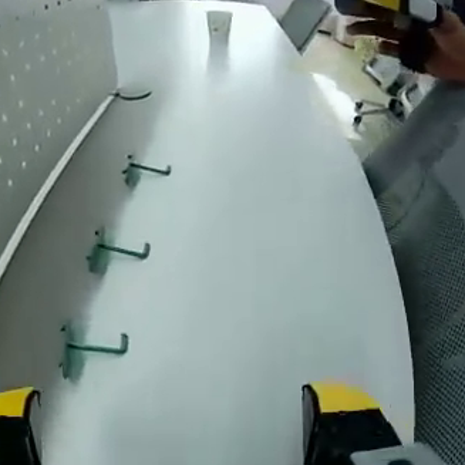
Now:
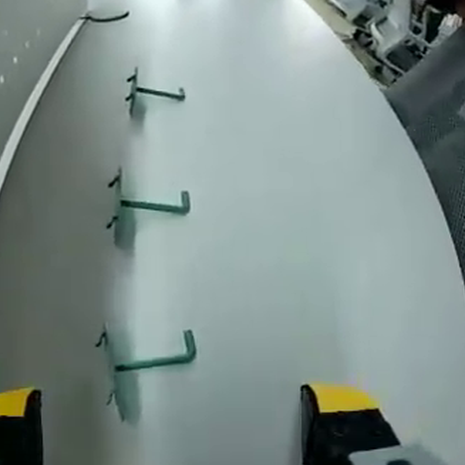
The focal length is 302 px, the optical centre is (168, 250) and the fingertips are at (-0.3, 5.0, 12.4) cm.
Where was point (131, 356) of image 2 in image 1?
[82, 341]
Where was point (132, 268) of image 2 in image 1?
[100, 287]
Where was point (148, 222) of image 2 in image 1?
[118, 261]
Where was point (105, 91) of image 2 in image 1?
[113, 164]
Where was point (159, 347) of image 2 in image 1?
[104, 340]
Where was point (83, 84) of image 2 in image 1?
[99, 156]
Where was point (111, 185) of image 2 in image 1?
[97, 233]
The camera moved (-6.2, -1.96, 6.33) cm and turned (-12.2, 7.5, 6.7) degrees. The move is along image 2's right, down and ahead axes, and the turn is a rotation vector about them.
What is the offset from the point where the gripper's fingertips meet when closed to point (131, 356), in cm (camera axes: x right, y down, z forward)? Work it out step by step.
Match in image 1: (82, 341)
Lens distortion: small
Corrected for the turn = (82, 341) rotated by (12.2, -7.5, -6.7) degrees = (50, 288)
Parallax in x = 50 - 131 = -81 px
Pixels from centre = 50 - 168 = -118 px
Depth = (focal length * move right - pixels from centre * move ahead) / parallax = (302 * (-6.2) - (-118) * 6.33) / (-81) = (-1872.4 - (-746.94)) / (-81) = -1125.46 / (-81) = 13.9 cm
Right of the camera: about -1.8 cm
Down from the camera: about 5.1 cm
From the fingertips = (right, down, depth) - fingertips = (-1.8, 5.1, 13.9) - (-0.3, 5.0, 12.4) = (-1.5, 0.1, 1.5) cm
Would the fingertips close on that exact spot? maybe
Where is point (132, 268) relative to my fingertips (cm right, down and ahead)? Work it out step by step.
Match in image 1: (100, 287)
Lens distortion: small
Corrected for the turn = (100, 287) rotated by (12.2, -7.5, -6.7) degrees = (59, 233)
Parallax in x = 59 - 132 = -73 px
Pixels from centre = 59 - 168 = -109 px
Depth = (focal length * move right - pixels from centre * move ahead) / parallax = (302 * (-6.2) - (-109) * 6.33) / (-73) = (-1872.4 - (-689.97)) / (-73) = -1182.43 / (-73) = 16.2 cm
Right of the camera = (x - centre x) * depth / focal length = (132 - 168) * 16.2 / 302 = -1.9 cm
Down from the camera = (y - centre y) * depth / focal length = (268 - 250) * 16.2 / 302 = 1.0 cm
From the fingertips = (right, down, depth) - fingertips = (-1.9, 1.0, 16.2) - (-0.3, 5.0, 12.4) = (-1.6, -4.0, 3.8) cm
Would the fingertips close on that exact spot? no
